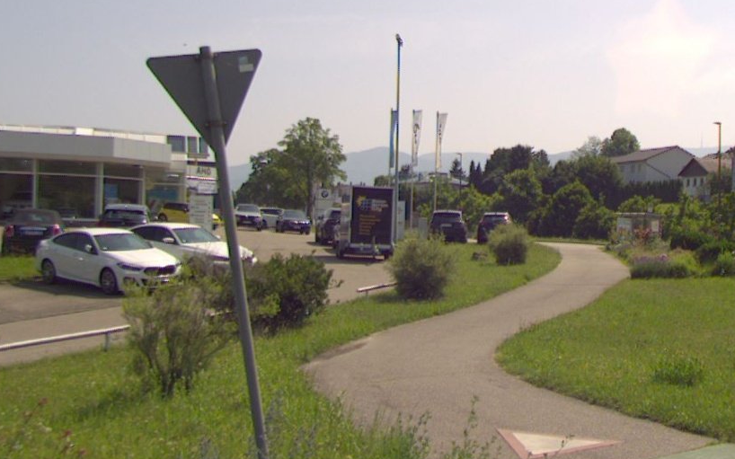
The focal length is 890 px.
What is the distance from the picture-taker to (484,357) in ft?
39.0

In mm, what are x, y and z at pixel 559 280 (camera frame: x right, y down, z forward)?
(5179, 1341, 23589)

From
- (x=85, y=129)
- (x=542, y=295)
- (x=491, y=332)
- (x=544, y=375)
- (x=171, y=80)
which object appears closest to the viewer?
(x=171, y=80)

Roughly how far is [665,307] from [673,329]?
10.5 ft

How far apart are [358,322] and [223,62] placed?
1093 cm

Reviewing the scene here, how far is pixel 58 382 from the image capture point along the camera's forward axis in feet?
38.2

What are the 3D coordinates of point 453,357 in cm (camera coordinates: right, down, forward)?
(117, 167, 1196)

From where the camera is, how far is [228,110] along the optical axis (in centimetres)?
481

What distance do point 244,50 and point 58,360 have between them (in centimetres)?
983

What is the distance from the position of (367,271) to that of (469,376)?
17399mm

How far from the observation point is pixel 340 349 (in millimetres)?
13107

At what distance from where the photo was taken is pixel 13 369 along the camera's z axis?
1296 cm

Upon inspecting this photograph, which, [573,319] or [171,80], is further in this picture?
[573,319]

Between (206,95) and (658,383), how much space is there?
221 inches

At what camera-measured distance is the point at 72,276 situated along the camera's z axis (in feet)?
76.2

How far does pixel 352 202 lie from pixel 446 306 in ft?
47.0

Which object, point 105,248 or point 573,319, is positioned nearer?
point 573,319

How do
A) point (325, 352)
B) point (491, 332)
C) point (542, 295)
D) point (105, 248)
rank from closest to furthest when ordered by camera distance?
point (325, 352), point (491, 332), point (542, 295), point (105, 248)

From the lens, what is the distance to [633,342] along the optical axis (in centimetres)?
1233

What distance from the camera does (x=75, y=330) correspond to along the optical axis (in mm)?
17037

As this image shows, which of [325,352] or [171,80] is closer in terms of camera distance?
[171,80]

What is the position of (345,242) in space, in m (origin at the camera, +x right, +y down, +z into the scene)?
(-0.74, 0.46, 33.07)

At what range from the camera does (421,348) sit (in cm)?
1300
